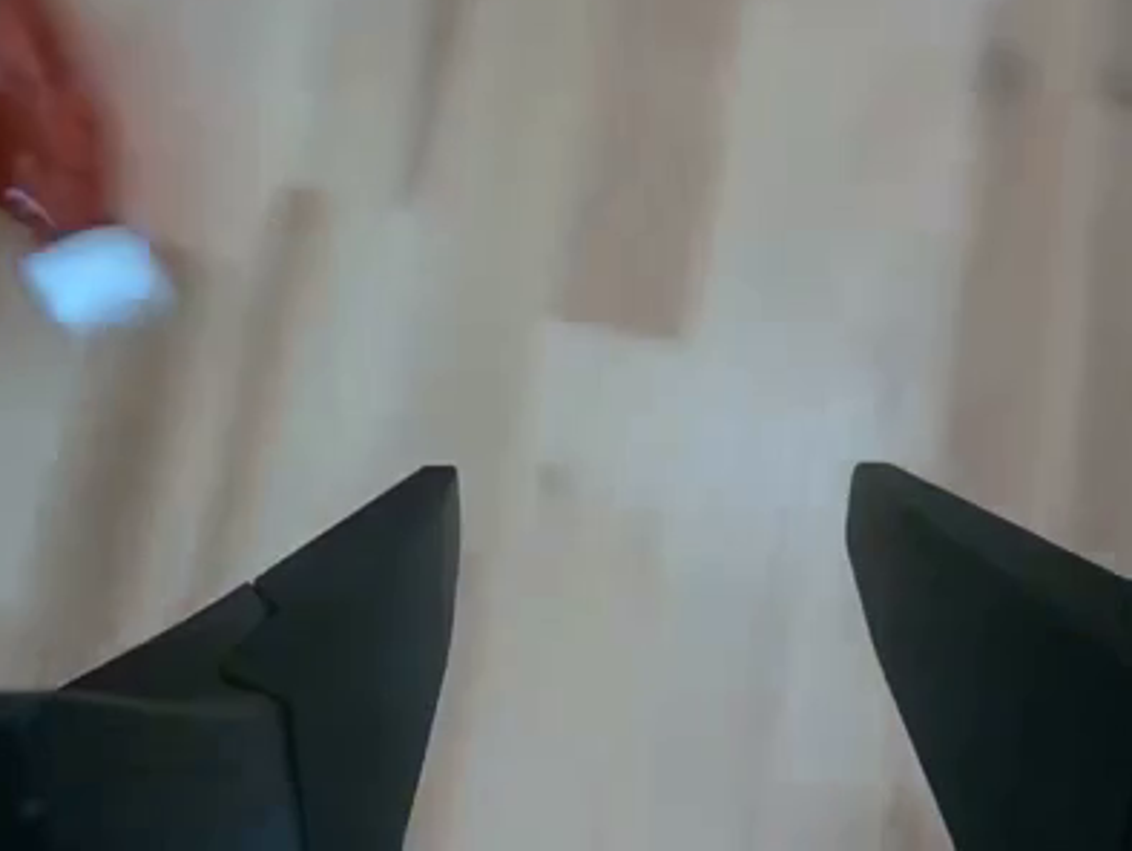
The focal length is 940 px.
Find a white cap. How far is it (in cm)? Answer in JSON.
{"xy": [93, 274], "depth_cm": 27.8}
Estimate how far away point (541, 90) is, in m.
0.309
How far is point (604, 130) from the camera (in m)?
0.309
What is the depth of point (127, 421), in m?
0.278
